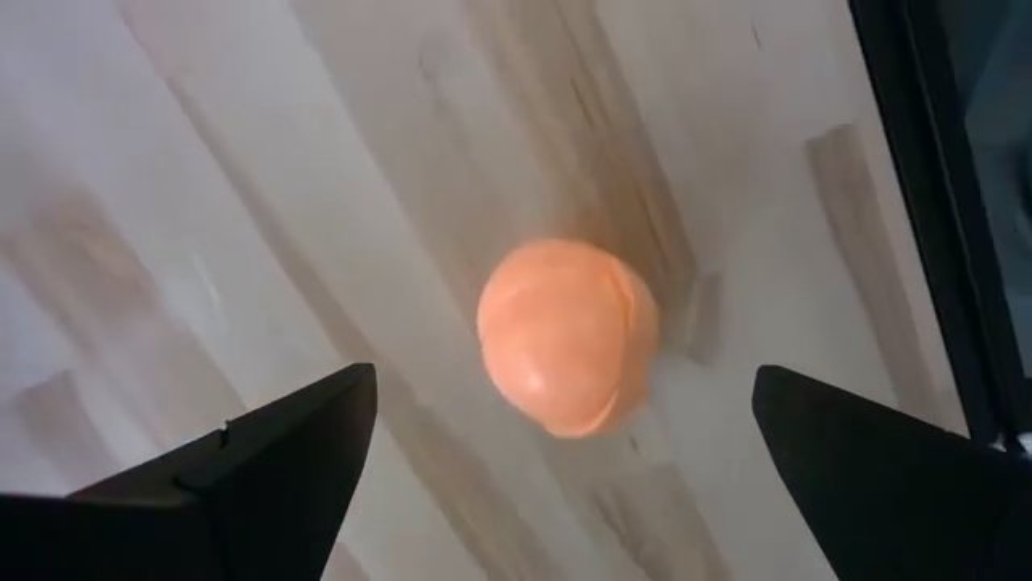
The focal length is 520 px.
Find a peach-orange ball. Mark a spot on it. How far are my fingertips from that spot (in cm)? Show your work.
Where the fingertips would meet: pixel (569, 386), depth ~ 11.0 cm
Peach-orange ball: pixel (568, 336), depth ~ 14.4 cm
Ahead = object depth - fingertip depth = 14.4 - 11.0 = 3.4 cm
Right of the fingertips ~ 0.3 cm
Down from the fingertips ~ -0.8 cm
Total distance = sqrt(ahead**2 + right**2 + down**2) = sqrt(3.4**2 + 0.3**2 + (-0.8)**2) = 3.5 cm
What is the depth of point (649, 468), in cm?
20.5
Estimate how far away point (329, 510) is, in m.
0.086
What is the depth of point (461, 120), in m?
0.170
